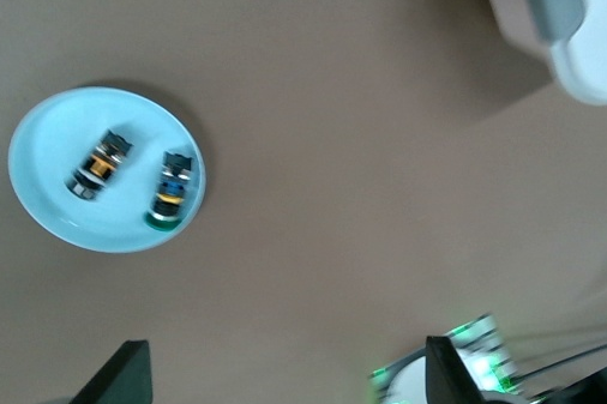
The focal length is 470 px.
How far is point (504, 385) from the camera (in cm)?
75.2
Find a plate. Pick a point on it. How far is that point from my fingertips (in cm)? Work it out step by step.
Where the fingertips would meet: pixel (291, 346), depth ≈ 16.4 cm
Plate: pixel (59, 132), depth ≈ 46.7 cm
Forward = object depth − fingertip depth = 46.7 − 16.4 = 30.3 cm
Right of the fingertips ≈ -25.4 cm
Down from the fingertips ≈ -10.1 cm
Distance = √(forward² + right² + down²) = √(30.3² + (-25.4)² + (-10.1)²) = 40.8 cm
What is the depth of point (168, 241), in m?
0.540
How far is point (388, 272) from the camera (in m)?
0.617
